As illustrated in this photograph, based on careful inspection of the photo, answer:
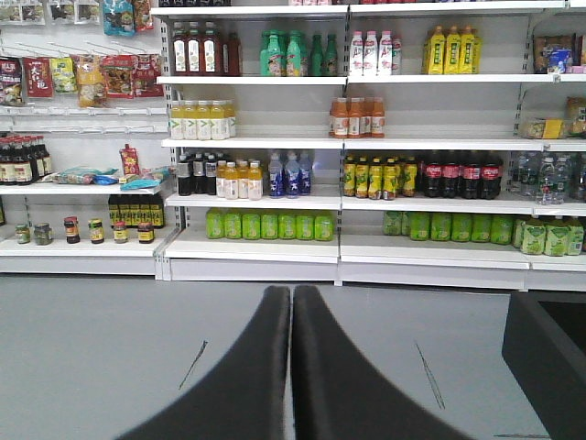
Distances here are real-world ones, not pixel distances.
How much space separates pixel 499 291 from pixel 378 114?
104.3cm

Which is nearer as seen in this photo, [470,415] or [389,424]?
[389,424]

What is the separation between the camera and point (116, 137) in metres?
2.558

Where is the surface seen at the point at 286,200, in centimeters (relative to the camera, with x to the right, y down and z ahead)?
(-2.3, -3.0, 226.8)

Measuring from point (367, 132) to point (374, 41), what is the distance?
42.7cm

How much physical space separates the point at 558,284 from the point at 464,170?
68.9 centimetres

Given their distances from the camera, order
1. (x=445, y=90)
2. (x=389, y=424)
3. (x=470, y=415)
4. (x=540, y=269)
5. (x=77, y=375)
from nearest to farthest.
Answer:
(x=389, y=424) < (x=470, y=415) < (x=77, y=375) < (x=540, y=269) < (x=445, y=90)

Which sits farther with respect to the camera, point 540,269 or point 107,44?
point 107,44

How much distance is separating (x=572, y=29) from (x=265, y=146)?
1.564 meters

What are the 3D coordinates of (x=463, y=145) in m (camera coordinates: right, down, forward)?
(0.800, -0.282, 2.105)

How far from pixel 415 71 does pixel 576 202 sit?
100.3cm

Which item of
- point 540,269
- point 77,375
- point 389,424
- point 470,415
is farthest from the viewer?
point 540,269

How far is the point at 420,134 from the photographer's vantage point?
237.8 centimetres

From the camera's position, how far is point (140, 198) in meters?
2.543

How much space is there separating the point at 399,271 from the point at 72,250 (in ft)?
5.424

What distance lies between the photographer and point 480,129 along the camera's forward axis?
2346mm

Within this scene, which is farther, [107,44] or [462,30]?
[107,44]

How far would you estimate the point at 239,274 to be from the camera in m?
2.285

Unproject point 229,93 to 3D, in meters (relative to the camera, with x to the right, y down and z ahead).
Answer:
(-0.324, -0.594, 2.401)

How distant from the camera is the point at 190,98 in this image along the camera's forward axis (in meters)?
2.434

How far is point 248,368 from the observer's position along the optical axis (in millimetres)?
78

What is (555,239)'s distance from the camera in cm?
216.4

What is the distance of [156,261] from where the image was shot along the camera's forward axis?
230.3cm
